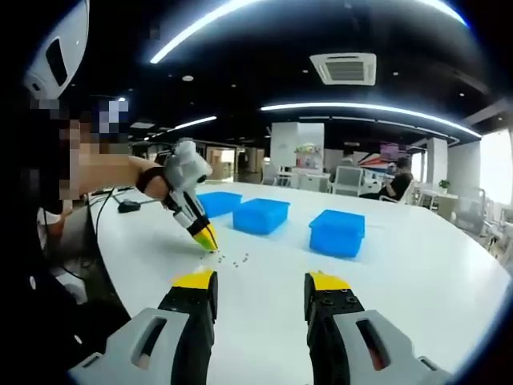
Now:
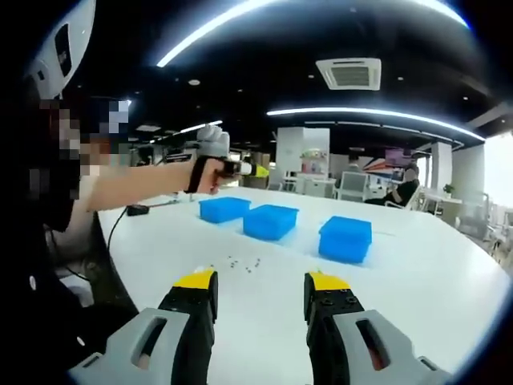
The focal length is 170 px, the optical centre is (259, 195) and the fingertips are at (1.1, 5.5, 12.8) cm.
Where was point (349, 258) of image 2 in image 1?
[341, 253]
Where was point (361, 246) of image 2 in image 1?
[354, 240]
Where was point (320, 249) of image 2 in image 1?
[311, 244]
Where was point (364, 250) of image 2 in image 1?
[357, 245]
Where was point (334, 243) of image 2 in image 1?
[326, 237]
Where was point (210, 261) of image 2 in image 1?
[199, 257]
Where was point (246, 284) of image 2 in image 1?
[240, 280]
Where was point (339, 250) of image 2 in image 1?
[331, 244]
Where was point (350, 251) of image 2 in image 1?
[343, 245]
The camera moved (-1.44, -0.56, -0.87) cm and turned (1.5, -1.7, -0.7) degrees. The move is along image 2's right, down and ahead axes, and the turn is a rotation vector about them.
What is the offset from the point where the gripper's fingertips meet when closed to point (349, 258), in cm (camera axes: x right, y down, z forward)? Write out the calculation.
Same point in image 1: (341, 253)
Lens distortion: too large to triangulate
Depth by eye ≈ 30.6 cm
Right of the camera ≈ 19.0 cm
Down from the camera ≈ 13.5 cm
From the fingertips = (right, down, depth) - fingertips = (19.0, 13.5, 30.6) - (1.1, 5.5, 12.8) = (17.9, 8.0, 17.8) cm
Is that point where the fingertips would close? no
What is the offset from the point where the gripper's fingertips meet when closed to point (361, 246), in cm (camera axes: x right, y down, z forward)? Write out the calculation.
Same point in image 1: (354, 240)
Lens distortion: too large to triangulate
Depth by eye ≈ 29.2 cm
Right of the camera ≈ 21.0 cm
Down from the camera ≈ 10.6 cm
From the fingertips = (right, down, depth) - fingertips = (21.0, 10.6, 29.2) - (1.1, 5.5, 12.8) = (19.9, 5.1, 16.4) cm
Is that point where the fingertips would close? no
